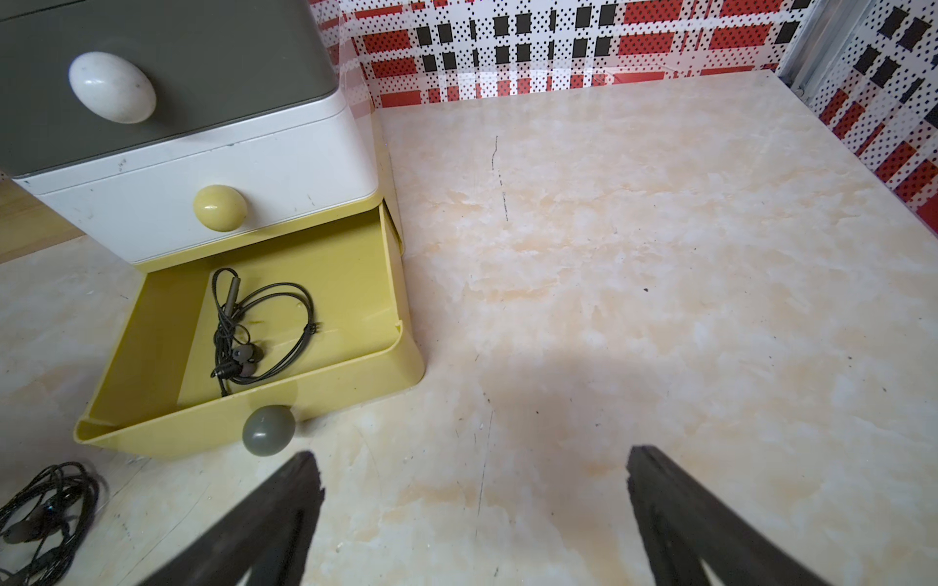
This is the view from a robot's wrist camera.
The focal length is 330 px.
Q: Tell me the distance from the camera to the yellow bottom drawer at 132,411. Measure in centimetres. Answer in JSON.
A: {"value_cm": 22.4}
Q: What planar move lines the claw up with the white knob at 112,86, no forward motion (centimetres)? Answer in JSON. Count right and down as positive.
A: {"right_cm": -17.3, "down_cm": -9.8}
Q: Which direction along the image's vertical axis must the gripper shift to point at the grey drawer at 232,59? Answer in JSON.
A: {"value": "up"}
